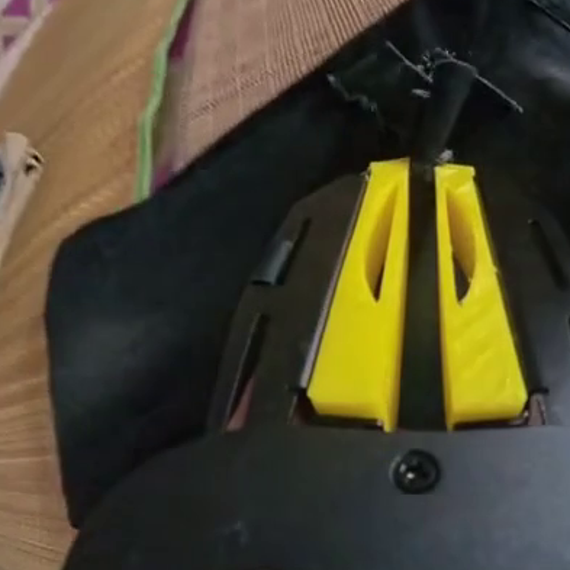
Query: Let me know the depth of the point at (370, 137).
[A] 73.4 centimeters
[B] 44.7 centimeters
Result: B
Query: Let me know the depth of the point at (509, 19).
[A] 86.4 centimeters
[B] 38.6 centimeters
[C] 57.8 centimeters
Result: B
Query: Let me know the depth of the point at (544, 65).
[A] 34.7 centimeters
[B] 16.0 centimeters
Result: A
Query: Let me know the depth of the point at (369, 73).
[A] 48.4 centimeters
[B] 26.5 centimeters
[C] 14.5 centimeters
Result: A
